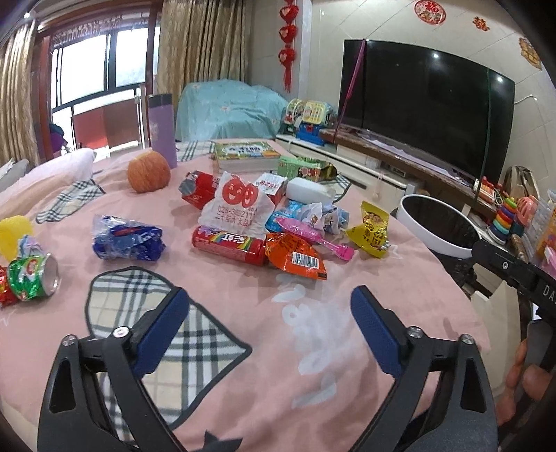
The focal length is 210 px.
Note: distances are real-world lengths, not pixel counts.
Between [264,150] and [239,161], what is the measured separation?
11.5 centimetres

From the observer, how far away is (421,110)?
88.4cm

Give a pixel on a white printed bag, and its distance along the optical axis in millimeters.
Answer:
(236,205), 265 millimeters

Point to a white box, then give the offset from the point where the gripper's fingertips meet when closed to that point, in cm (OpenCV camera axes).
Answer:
[308,190], offset (6.7, -9.9, 21.7)

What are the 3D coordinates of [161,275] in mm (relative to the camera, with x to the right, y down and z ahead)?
(-119, 52, 217)

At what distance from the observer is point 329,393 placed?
0.123 m

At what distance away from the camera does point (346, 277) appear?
227mm

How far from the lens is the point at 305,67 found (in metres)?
1.529

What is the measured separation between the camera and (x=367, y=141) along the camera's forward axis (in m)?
1.222

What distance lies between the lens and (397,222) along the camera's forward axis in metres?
0.322

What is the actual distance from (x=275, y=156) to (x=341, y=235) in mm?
286

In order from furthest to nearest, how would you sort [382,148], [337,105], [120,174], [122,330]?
[337,105] → [382,148] → [120,174] → [122,330]

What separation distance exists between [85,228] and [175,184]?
0.205 metres

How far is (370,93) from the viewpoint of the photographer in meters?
1.112

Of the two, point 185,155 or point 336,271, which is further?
point 185,155

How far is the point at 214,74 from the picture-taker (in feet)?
6.530

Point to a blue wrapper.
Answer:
[127,239]

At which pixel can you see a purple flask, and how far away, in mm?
(162, 129), 420 mm

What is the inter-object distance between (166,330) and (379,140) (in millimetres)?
1507

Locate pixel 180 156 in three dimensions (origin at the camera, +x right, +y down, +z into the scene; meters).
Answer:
(-0.255, -0.211, 0.569)

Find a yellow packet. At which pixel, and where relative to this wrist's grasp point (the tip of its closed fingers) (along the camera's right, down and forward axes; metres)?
[373, 229], offset (0.134, -0.033, 0.119)

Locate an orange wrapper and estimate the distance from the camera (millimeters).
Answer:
(299, 257), 222 millimeters

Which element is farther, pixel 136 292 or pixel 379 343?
pixel 136 292
